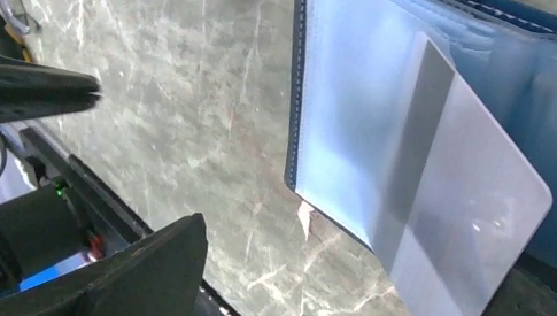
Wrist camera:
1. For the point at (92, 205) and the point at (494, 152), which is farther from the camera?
the point at (92, 205)
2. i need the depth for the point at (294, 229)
approx. 0.223 m
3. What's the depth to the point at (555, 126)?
approx. 0.103 m
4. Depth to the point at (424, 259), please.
approx. 0.133 m
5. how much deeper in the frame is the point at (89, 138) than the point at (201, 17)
approx. 0.174 m
